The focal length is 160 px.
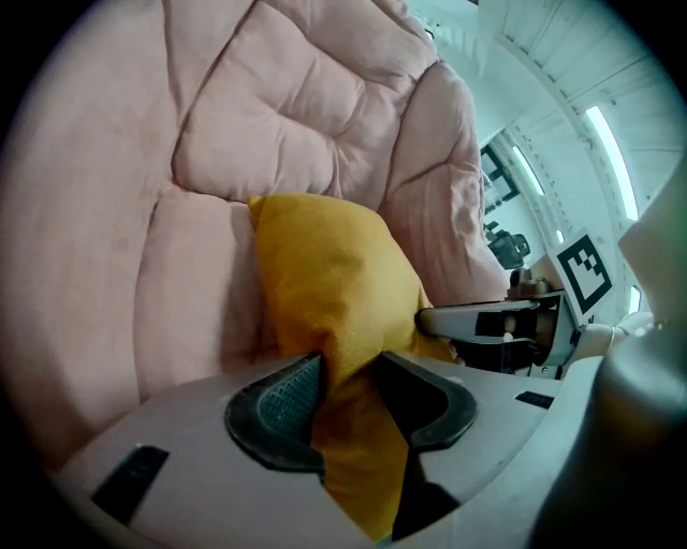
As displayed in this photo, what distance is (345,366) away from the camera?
0.09m

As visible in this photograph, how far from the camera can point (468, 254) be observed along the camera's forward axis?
224mm

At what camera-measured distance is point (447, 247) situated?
243 millimetres

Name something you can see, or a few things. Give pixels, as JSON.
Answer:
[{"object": "fabric", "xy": [333, 288]}, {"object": "quilted backrest", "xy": [301, 117]}]

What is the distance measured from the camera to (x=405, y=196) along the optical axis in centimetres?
30.4

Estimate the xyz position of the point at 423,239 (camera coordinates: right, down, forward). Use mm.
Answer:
(133, -60, 269)

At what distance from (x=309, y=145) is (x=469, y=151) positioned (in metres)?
0.33

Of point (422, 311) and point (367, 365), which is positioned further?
point (422, 311)

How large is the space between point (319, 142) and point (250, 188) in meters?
0.14

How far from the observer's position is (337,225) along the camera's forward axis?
0.416 feet

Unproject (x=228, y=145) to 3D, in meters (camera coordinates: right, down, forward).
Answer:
(-0.140, -0.150, 0.133)

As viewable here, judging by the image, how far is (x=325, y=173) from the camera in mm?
237

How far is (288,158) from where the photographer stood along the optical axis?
0.19 metres

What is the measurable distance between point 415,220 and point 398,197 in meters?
0.07

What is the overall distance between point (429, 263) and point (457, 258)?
0.05m

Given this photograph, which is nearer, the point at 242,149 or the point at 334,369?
the point at 334,369

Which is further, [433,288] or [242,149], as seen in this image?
[433,288]

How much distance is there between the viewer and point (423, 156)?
0.907 ft
